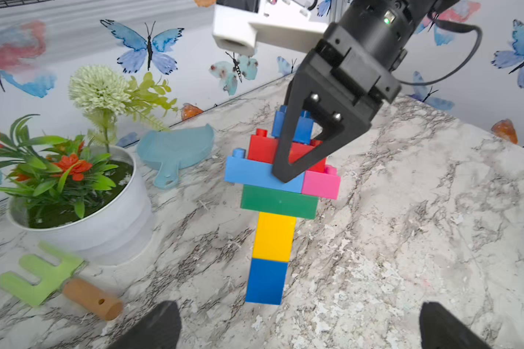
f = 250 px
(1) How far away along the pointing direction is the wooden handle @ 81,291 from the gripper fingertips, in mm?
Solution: Around 145 millimetres forward.
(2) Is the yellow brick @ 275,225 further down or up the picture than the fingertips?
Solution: The yellow brick @ 275,225 is further up in the picture.
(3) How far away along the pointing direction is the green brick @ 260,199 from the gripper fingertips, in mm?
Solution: Around 101 millimetres forward.
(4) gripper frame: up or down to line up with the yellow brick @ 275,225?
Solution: Move down.
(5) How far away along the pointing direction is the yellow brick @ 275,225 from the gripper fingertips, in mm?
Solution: Around 100 millimetres forward.
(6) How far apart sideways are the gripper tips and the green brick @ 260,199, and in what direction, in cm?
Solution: 2.8 centimetres to the left.
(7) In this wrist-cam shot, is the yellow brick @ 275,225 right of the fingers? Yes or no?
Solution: No.
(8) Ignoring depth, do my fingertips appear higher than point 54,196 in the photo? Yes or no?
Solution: No.
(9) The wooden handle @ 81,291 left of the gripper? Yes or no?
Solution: Yes.
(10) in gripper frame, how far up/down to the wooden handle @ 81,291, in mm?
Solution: Shift 170 millimetres down.
